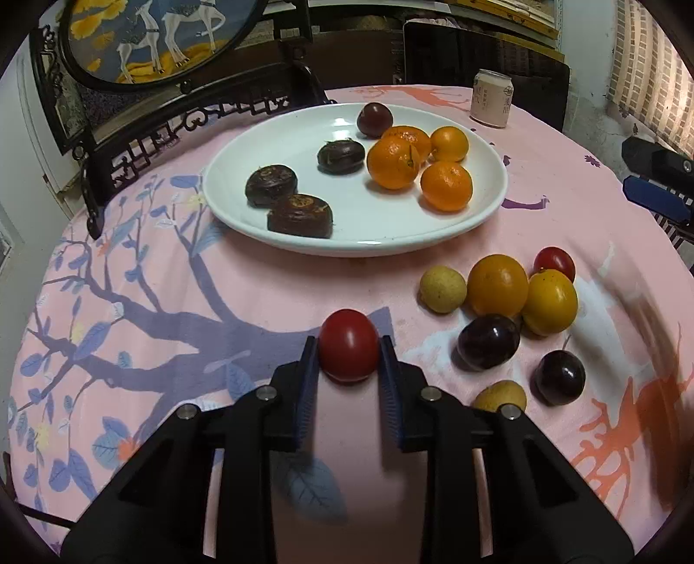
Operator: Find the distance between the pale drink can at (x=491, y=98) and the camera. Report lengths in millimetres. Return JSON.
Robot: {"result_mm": 291}
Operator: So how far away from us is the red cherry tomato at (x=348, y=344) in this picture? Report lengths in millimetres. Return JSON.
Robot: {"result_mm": 108}
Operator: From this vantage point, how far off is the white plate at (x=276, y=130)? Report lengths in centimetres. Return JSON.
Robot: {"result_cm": 26.2}
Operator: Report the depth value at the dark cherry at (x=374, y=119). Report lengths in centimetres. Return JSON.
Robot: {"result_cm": 24.8}
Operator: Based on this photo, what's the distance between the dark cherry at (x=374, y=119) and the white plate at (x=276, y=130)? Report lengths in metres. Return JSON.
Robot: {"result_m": 0.109}
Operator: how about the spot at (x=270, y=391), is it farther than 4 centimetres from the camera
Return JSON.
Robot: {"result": true}
